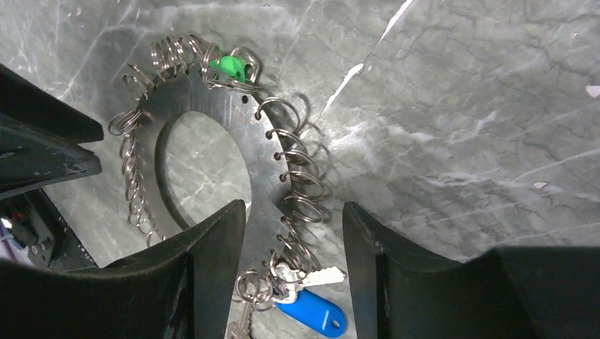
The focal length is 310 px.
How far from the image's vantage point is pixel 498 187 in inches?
4.74

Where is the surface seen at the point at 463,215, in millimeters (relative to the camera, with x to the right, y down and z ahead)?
(67, 20, 129)

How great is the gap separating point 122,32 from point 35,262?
1.099ft

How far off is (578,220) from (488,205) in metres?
0.029

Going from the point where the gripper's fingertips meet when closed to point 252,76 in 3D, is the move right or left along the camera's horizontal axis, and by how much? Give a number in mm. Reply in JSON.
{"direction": "left", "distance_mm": 22}

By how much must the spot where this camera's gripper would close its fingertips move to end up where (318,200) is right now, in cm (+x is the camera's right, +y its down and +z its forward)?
(1.2, -0.2, 1.3)

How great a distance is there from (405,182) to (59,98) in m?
0.296

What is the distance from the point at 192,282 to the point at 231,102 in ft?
0.349

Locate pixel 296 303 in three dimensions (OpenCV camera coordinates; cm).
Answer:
(-0.5, 8.0, 18.2)

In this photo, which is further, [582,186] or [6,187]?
[6,187]

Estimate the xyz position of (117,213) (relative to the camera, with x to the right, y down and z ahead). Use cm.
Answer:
(-16.5, 4.0, 26.6)

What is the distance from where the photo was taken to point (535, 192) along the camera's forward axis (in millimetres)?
115

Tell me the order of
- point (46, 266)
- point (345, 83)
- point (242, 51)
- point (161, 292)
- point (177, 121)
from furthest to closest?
point (46, 266) → point (177, 121) → point (242, 51) → point (345, 83) → point (161, 292)

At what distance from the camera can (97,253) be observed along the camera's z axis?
30.3cm

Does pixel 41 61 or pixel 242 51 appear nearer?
pixel 242 51

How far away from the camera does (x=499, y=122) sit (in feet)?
0.377

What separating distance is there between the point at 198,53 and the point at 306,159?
90 millimetres

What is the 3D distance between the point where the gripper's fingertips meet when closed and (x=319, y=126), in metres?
0.041

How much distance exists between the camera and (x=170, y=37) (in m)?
0.184

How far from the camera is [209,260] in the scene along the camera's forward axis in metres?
0.092

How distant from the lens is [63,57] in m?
0.247

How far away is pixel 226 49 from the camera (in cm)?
16.7

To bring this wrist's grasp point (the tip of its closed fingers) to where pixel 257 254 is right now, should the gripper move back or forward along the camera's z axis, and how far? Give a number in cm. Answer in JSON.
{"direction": "forward", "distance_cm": 3.2}

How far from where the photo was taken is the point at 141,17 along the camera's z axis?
0.192 metres

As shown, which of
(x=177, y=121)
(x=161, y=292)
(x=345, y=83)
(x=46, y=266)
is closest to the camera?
(x=161, y=292)

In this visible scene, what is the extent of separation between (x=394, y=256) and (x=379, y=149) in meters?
0.070
